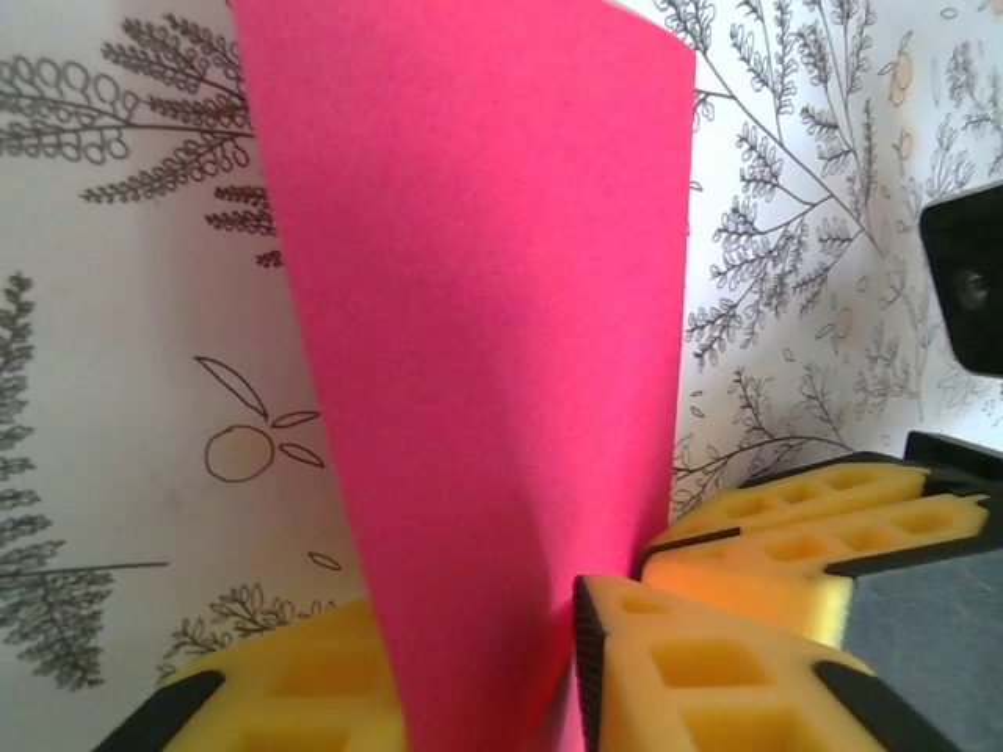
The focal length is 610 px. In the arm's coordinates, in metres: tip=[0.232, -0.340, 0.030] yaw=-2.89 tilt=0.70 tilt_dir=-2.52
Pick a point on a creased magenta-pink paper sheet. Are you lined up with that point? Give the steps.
Creased magenta-pink paper sheet: pixel (478, 160)
Going straight down, the gripper lands at: (518, 600)
Offset right in the image ≈ -0.004 m
Offset up in the image ≈ 0.064 m
Image right, in the arm's axes = (cos(yaw), sin(yaw)) = (cos(-2.89), sin(-2.89)) = (-0.969, -0.249)
Image up, in the arm's axes = (-sin(yaw), cos(yaw)) = (0.249, -0.969)
Move = offset right × image right + offset up × image up = -0.004 × (-0.969, -0.249) + 0.064 × (0.249, -0.969) = (0.020, -0.061) m
New position = tip + move = (0.232, -0.340) + (0.020, -0.061) = (0.252, -0.401) m
Length of the move = √(0.020² + (-0.061)²) = 0.064 m
Lined up (within 0.02 m)? 0.064 ≥ 0.02, so no
